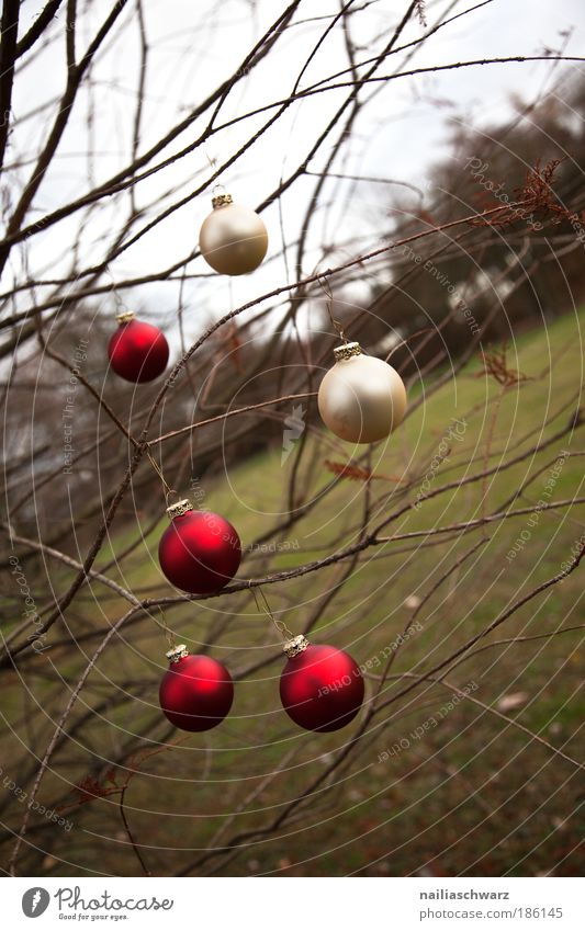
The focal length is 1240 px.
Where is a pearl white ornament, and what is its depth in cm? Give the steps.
Position in the image: (361, 396)
Edge pixels: (344, 345), (375, 440)
Apparent size = sqrt((375 - 344)^2 + (440 - 345)^2) = 100 px
True size ≈ 6.8 cm
Distance from the camera = focal length * true size / apparent size = 1240 * 6.8 / 100 = 84.3 cm
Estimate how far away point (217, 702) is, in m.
0.888
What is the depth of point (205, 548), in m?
0.849
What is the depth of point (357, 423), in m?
0.848
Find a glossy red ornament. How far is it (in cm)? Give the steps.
Position in the image: (199, 549)
Edge pixels: (178, 502), (216, 590)
Apparent size = sqrt((216 - 178)^2 + (590 - 502)^2) = 96 px
True size ≈ 6.6 cm
Distance from the camera = focal length * true size / apparent size = 1240 * 6.6 / 96 = 85.2 cm
